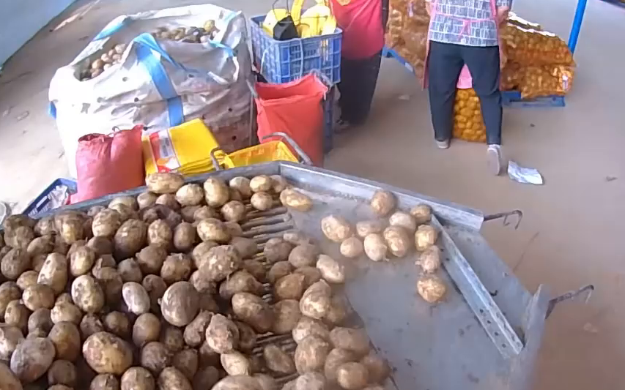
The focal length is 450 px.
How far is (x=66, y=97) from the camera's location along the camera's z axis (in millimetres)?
2218

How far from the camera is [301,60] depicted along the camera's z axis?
2291 mm

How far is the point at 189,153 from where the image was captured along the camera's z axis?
1.806 meters

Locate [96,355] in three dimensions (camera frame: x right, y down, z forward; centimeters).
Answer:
(-34.9, 23.5, 62.2)

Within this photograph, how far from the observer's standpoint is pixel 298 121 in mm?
1972

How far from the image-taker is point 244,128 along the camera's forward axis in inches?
95.39

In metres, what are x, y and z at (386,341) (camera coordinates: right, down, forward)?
(0.148, 0.294, 0.866)

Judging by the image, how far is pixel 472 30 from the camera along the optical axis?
94.18 inches

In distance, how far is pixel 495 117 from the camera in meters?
2.639

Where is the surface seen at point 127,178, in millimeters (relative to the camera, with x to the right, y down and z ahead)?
(-751, -87, 1721)

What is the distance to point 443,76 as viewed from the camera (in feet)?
8.844

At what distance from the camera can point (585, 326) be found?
1.802 meters
